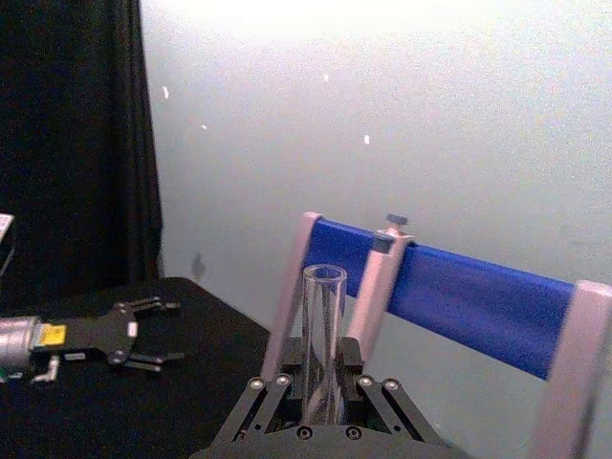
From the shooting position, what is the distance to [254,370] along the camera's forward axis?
59.4 centimetres

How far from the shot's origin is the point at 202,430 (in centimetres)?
46.6

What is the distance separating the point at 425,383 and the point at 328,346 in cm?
40.1

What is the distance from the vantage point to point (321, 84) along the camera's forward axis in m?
0.549

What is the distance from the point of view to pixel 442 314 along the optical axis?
314mm

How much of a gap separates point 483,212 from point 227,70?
54.3 centimetres

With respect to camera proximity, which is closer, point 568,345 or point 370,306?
point 568,345

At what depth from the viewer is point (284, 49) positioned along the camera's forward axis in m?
0.596

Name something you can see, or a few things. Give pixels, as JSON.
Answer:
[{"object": "clear tube", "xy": [324, 335]}]

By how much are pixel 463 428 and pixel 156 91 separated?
0.956m

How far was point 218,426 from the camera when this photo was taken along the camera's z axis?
1.552ft

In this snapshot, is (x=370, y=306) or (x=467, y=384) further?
(x=467, y=384)

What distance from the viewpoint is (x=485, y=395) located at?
16.69 inches

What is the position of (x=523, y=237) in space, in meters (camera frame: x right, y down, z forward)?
(0.221, 0.008, 0.377)

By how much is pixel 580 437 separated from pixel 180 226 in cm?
88.0

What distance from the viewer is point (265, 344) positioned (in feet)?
2.210

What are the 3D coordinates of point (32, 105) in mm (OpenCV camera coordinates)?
(-600, -275, 826)
